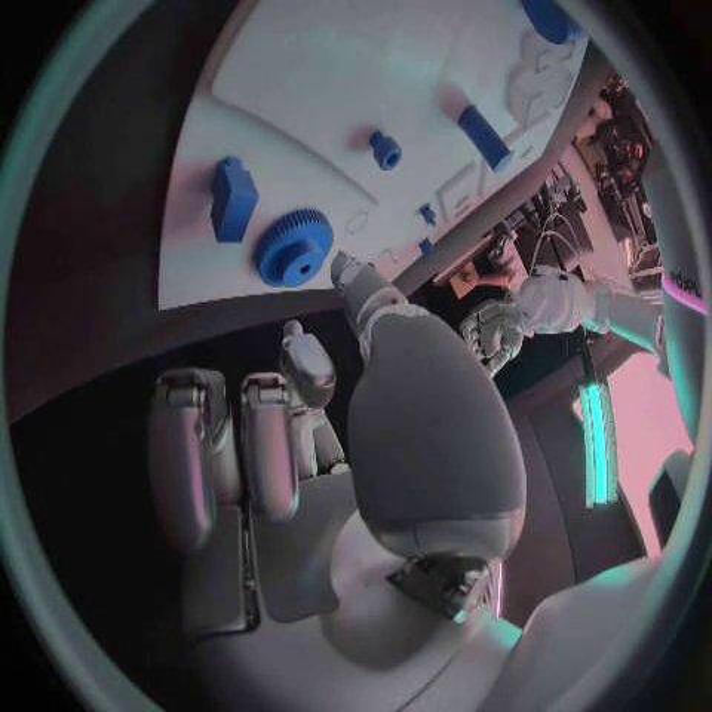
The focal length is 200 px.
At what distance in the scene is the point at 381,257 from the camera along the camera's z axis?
26.8 centimetres

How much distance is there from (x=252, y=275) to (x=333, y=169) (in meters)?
0.088

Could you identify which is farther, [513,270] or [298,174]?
[513,270]

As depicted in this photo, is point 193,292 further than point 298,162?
Yes

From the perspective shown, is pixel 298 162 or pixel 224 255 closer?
pixel 298 162

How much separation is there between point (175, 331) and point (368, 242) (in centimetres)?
20.6

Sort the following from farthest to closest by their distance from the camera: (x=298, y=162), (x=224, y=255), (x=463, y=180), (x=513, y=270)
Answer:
(x=513, y=270), (x=463, y=180), (x=224, y=255), (x=298, y=162)

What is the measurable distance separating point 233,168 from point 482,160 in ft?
0.794

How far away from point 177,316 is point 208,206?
9.0 cm

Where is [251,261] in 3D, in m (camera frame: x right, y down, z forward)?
(-0.072, -0.055, 0.130)

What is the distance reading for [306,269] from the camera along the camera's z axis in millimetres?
142

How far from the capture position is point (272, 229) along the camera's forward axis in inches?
4.42

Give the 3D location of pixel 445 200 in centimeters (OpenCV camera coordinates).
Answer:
(11.3, -14.7, 19.6)

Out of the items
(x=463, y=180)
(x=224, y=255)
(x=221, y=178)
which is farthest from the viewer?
(x=463, y=180)

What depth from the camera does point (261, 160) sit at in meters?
0.071

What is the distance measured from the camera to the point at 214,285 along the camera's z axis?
12.3cm

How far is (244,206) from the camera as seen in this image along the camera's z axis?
63mm

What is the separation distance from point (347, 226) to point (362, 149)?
75 millimetres

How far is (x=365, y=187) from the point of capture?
127mm

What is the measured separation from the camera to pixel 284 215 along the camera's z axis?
0.364 ft

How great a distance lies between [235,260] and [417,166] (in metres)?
0.150

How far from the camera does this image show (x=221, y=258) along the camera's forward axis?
0.356 feet

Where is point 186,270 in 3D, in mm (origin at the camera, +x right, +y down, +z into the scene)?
(-101, -42, 95)
